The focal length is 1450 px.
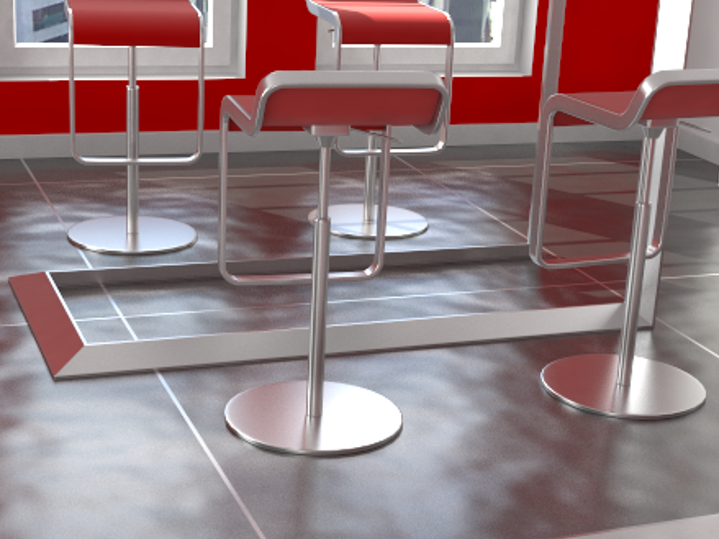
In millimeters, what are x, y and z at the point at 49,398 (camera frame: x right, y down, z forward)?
(-729, 306, 3445)

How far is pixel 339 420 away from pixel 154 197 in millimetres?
2082

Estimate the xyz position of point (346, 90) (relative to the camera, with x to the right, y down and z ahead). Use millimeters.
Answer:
(-26, -363, 2970)

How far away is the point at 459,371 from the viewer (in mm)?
3746

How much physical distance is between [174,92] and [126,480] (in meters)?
3.04

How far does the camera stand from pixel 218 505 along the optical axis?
9.71ft

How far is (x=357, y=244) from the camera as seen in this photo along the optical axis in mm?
4800

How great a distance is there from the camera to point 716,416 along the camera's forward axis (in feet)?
11.6

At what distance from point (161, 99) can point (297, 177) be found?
2.19 feet

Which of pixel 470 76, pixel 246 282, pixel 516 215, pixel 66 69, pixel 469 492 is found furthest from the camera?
pixel 470 76

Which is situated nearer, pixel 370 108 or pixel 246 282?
pixel 370 108

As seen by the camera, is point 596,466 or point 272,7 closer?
point 596,466

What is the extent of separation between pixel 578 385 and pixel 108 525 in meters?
1.33

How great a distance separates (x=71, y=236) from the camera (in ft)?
15.4

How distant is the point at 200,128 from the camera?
4515mm

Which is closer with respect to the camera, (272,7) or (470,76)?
(272,7)

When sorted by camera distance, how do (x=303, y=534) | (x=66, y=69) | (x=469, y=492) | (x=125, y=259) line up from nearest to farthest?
(x=303, y=534)
(x=469, y=492)
(x=125, y=259)
(x=66, y=69)

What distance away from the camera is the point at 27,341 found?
3799 millimetres

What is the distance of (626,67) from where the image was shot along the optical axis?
654 cm

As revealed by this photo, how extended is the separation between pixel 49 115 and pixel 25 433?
8.76 feet

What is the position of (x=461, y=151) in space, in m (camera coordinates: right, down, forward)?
(0.44, -0.50, 6.23)

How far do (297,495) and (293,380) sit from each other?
61cm

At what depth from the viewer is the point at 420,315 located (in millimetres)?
4150
